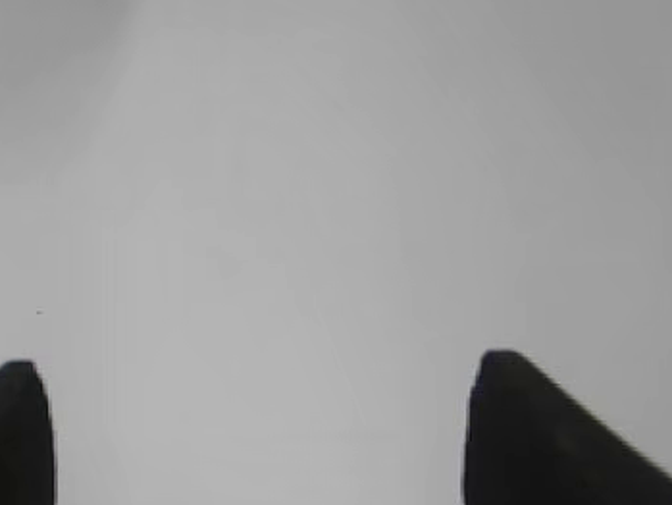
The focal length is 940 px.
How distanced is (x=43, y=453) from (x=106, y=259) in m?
0.318

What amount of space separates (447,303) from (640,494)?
334 mm

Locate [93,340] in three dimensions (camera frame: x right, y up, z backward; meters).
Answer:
(-0.104, -0.038, -0.399)

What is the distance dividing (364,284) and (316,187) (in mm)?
58

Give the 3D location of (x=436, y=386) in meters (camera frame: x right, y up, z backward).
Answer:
(0.041, -0.056, -0.398)

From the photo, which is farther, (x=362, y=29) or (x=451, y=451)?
(x=362, y=29)

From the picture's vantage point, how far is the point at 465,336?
0.413 metres

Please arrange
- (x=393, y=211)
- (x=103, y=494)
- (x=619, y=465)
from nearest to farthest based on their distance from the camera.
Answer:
(x=619, y=465) < (x=103, y=494) < (x=393, y=211)

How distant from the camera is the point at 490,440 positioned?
11.1cm

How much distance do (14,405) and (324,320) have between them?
31.3cm

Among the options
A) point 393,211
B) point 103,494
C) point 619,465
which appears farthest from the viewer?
point 393,211

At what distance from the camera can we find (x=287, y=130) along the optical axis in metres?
0.473

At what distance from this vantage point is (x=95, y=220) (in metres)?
0.434

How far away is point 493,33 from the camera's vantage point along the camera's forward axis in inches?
20.54

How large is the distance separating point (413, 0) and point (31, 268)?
261 mm

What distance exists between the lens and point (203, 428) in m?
0.380

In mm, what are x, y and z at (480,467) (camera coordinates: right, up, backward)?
(17, -26, -116)

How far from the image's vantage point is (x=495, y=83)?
1.640 feet

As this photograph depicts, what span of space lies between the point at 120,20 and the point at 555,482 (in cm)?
46.6

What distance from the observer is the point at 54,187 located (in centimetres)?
44.4

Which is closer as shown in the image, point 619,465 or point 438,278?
point 619,465

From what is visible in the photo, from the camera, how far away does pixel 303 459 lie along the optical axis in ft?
1.234

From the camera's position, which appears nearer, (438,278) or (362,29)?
(438,278)
